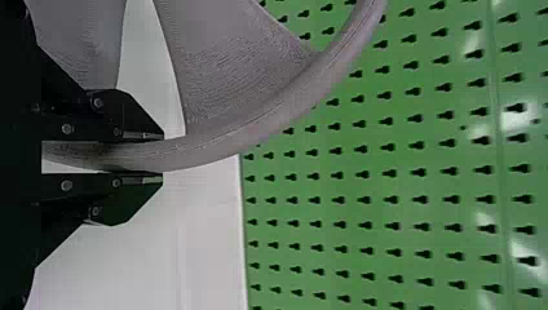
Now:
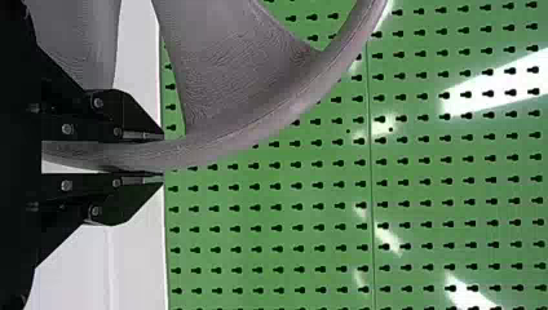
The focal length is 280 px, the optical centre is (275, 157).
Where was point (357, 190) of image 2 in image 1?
[479, 208]
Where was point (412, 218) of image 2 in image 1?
out of view
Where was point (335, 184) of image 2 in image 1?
[445, 198]
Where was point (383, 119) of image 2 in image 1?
[520, 108]
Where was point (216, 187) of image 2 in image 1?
[296, 199]
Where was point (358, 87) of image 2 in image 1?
[478, 67]
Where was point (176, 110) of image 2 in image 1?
hidden
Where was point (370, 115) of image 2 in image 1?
[498, 104]
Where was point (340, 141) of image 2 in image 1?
[452, 142]
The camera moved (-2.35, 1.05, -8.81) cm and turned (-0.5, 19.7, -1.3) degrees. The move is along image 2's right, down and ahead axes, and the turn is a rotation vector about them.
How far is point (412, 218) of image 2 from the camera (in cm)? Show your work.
Match in image 1: out of view, so can't triangulate
Depth ≈ 62.6 cm
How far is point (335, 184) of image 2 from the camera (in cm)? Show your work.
Match in image 1: (445, 198)
Lens distortion: small
Without the rotation = (445, 198) rotated by (0.5, -19.7, 1.3) degrees = (331, 193)
Shift in y = 193 - 184 = 9 px, too small to triangulate
Depth ≈ 67.2 cm
